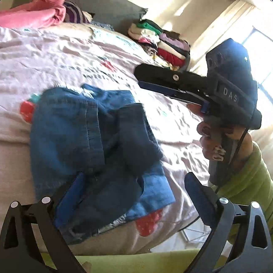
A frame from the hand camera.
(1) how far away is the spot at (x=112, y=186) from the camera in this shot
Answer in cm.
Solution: 11.6
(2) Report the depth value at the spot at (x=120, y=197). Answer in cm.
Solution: 11.4
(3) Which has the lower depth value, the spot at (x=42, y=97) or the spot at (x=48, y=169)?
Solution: spot at (x=48, y=169)
